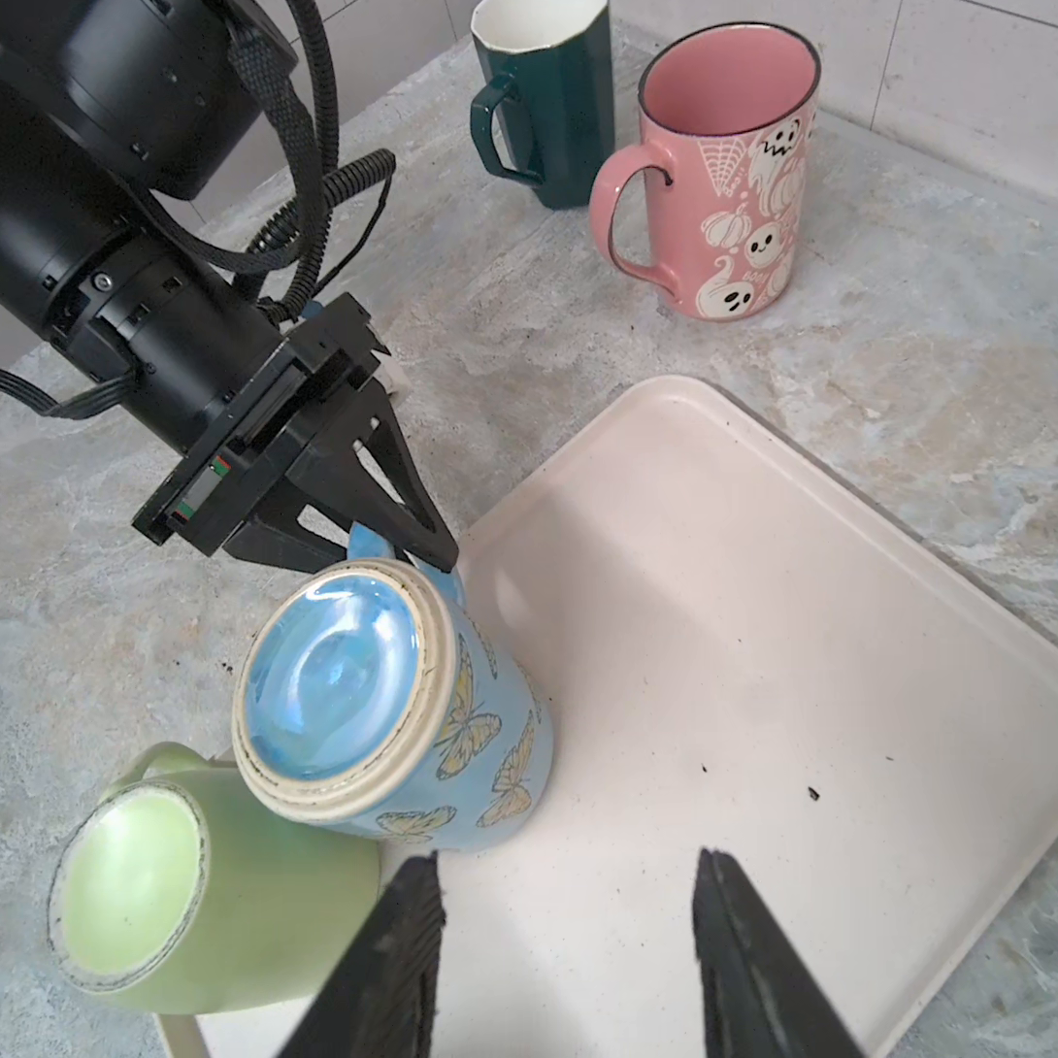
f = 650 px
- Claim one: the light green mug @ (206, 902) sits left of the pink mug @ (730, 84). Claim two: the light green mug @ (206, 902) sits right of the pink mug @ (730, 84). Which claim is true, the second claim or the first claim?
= the first claim
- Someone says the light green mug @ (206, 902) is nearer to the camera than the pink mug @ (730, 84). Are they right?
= yes
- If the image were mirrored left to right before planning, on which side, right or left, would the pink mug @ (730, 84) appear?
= left
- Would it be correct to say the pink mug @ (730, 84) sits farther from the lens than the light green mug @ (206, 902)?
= yes
